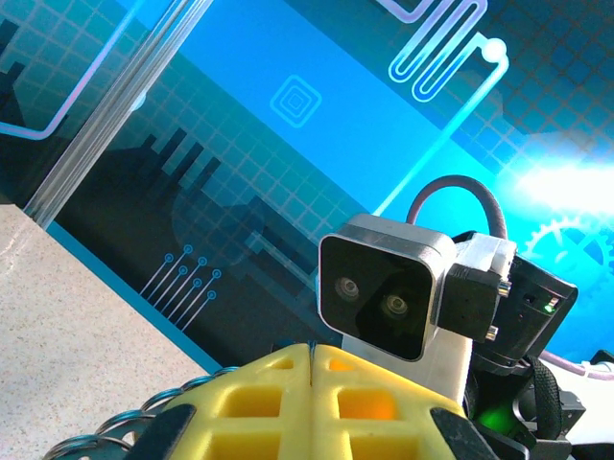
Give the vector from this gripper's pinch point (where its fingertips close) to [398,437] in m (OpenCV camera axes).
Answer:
(0.013, -0.002, -0.035)

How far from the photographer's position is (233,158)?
2.302ft

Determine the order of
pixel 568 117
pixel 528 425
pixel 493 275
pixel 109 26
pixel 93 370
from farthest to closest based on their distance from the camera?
1. pixel 568 117
2. pixel 109 26
3. pixel 93 370
4. pixel 528 425
5. pixel 493 275

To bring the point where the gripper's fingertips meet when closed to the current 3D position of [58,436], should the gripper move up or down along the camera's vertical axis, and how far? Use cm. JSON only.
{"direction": "down", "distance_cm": 18.8}

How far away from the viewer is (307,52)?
672 mm

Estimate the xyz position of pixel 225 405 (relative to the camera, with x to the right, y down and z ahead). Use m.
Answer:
(-0.014, 0.031, 0.066)

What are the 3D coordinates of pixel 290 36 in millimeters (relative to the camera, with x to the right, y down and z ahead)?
(-30, -350, 674)

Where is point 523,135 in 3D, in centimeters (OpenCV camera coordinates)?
(37.7, -16.4, 64.6)

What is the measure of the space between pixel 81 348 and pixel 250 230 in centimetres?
32.8

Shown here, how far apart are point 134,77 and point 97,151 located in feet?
0.526

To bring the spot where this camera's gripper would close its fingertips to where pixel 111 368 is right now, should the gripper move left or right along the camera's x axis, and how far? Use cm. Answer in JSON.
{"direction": "left", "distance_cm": 27.8}

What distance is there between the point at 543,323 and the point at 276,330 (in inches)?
22.83

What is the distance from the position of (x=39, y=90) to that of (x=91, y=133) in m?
0.131

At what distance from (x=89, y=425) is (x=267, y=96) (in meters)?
0.569

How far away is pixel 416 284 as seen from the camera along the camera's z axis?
0.385 ft

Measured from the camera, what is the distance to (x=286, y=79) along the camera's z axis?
0.680m

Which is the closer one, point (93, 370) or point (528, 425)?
point (528, 425)

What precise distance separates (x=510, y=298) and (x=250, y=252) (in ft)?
1.851

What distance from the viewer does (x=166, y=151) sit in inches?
28.08

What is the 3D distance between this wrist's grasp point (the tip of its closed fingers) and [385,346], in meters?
0.050

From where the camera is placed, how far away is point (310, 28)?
2.193 ft

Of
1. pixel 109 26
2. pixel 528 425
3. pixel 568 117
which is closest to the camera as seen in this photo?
pixel 528 425

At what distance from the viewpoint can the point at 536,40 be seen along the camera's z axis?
63.1cm

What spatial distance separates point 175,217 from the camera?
2.366 ft

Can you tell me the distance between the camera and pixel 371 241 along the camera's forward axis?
0.123 metres

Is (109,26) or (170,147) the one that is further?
(170,147)

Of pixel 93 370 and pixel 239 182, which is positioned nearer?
pixel 93 370
